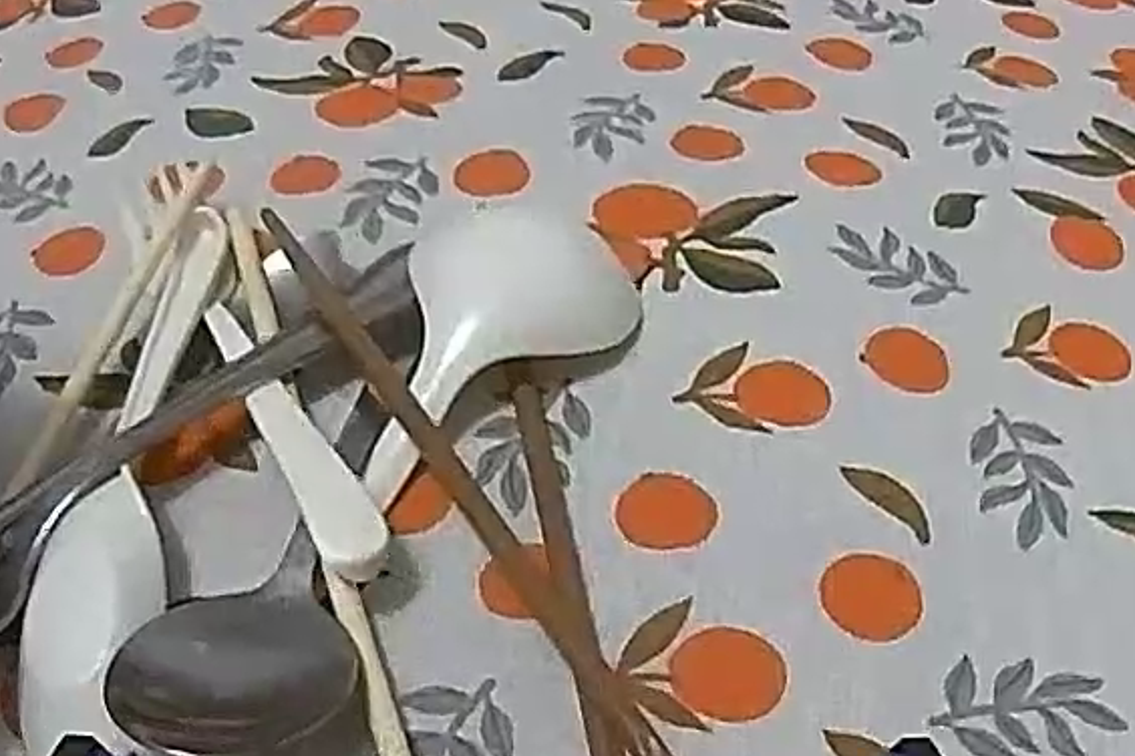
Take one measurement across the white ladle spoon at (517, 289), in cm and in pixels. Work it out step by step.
True span ≈ 4.7 cm
Edges: (425, 329), (610, 250)
Span in pixels = √((610 − 425)² + (329 − 250)²) = 201 px
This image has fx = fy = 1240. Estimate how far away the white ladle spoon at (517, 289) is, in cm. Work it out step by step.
Depth = focal length × true span ÷ span in pixels = 1240 × 4.7 ÷ 201 = 29.0 cm
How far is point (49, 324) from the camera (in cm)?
30.5
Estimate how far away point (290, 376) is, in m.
0.28
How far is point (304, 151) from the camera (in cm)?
35.0
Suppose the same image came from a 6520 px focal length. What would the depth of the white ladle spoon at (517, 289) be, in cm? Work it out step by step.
Depth = focal length × true span ÷ span in pixels = 6520 × 4.7 ÷ 201 = 152.5 cm
